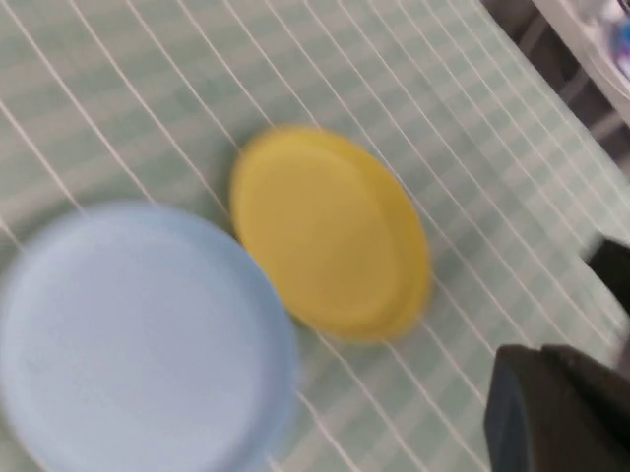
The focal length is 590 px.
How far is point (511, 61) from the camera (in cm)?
72.8
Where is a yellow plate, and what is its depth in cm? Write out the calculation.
Position in the image: (331, 232)
Edges: (264, 132), (403, 332)
Size in the image = √((403 − 264)² + (332 − 132)²) = 244 px
True size ≈ 19.9 cm
Depth = focal length × true size ÷ size in the image = 590 × 19.9 ÷ 244 = 48.1 cm
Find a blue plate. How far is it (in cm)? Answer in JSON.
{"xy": [138, 335], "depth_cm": 37.8}
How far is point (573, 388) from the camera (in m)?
0.10
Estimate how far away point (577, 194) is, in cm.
65.2
